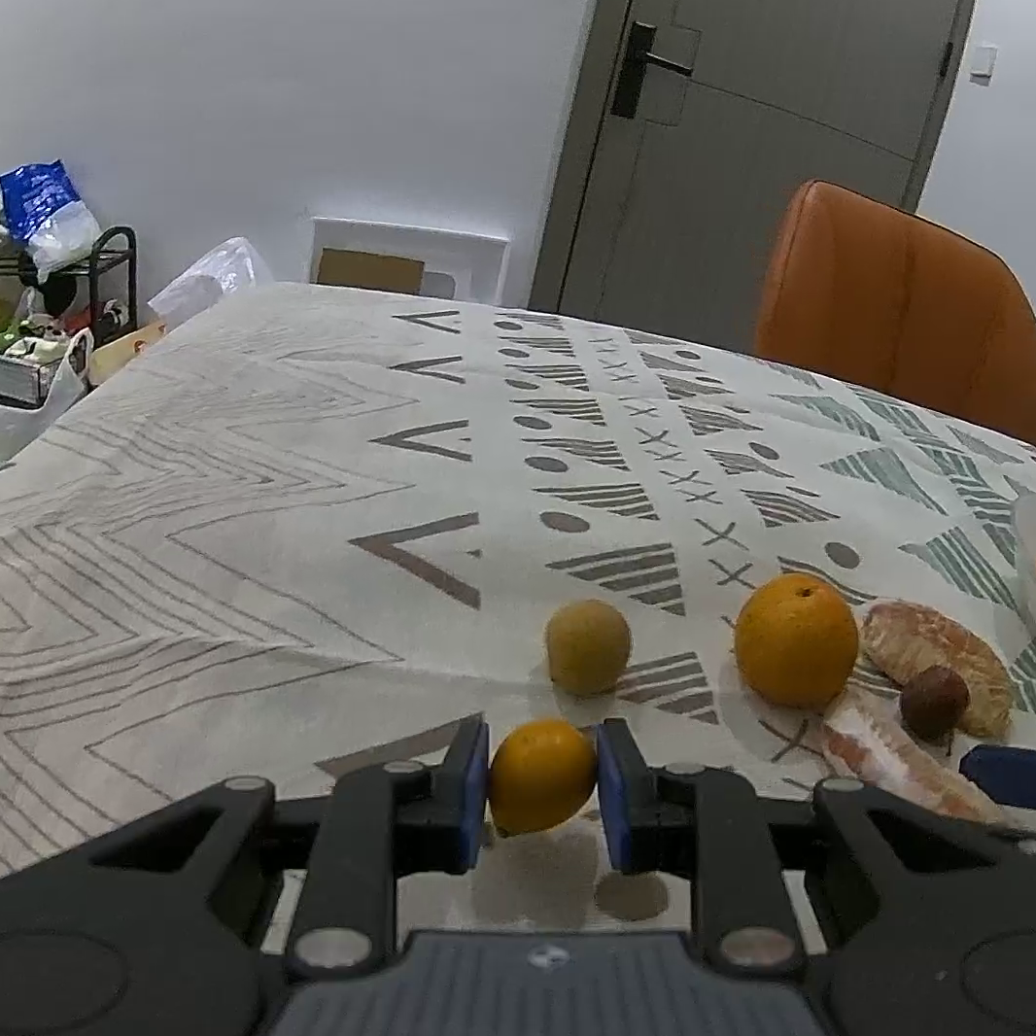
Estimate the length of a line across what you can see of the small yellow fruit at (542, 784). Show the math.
Physical size ≈ 2.1 cm
Opposite edges: (542, 720), (542, 830)
Apparent size = 830 − 720 = 110 px
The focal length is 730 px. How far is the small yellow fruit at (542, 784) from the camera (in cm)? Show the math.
Depth = focal length × physical size / apparent size = 730 × 2.1 / 110 = 13.9 cm
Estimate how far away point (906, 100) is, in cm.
133.2
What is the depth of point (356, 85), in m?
1.302
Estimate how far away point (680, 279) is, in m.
1.613
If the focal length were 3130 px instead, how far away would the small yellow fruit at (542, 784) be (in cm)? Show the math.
Depth = focal length × physical size / apparent size = 3130 × 2.1 / 110 = 59.8 cm
